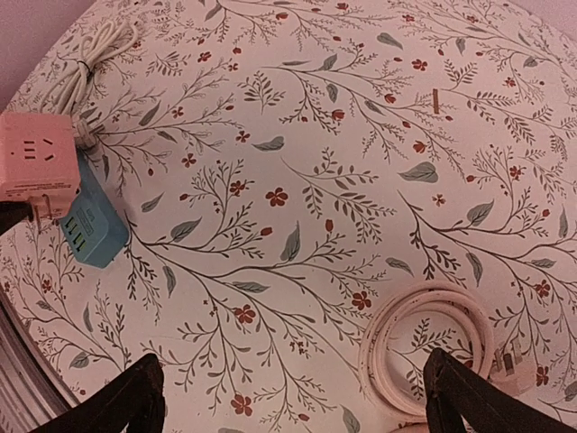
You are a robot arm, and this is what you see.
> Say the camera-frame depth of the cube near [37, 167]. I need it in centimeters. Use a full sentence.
The cube near [37, 167] appears at a camera distance of 14.8 cm.
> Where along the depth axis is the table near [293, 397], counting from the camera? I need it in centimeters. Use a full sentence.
Seen from the camera, the table near [293, 397] lies at a depth of 20.2 cm.
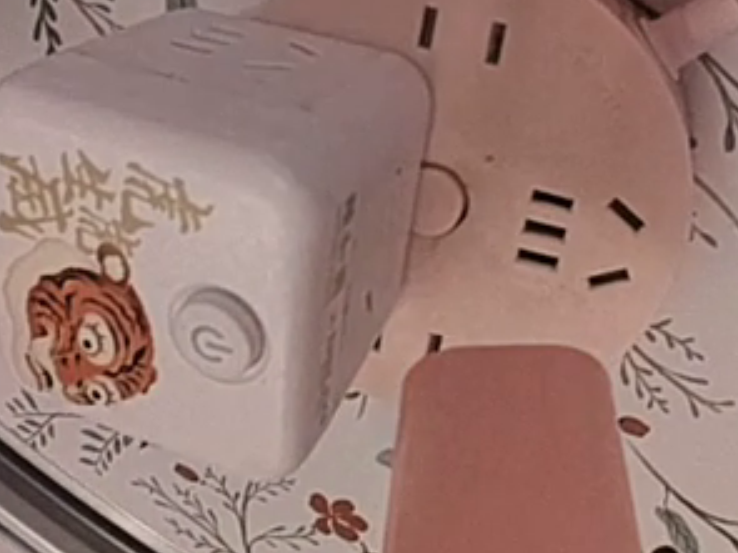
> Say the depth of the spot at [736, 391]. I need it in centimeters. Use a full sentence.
The spot at [736, 391] appears at a camera distance of 19.5 cm.
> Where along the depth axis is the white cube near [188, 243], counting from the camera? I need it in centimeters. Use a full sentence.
Seen from the camera, the white cube near [188, 243] lies at a depth of 11.1 cm.
